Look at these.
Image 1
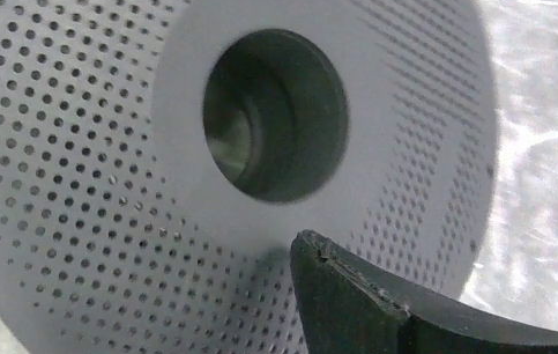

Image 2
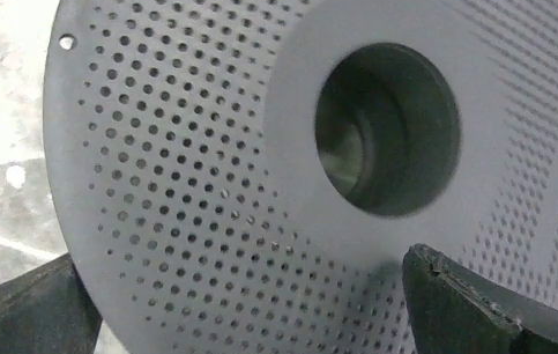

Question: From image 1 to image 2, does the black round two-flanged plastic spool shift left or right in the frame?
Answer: Right

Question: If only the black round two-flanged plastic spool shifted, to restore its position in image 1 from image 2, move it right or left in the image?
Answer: Left

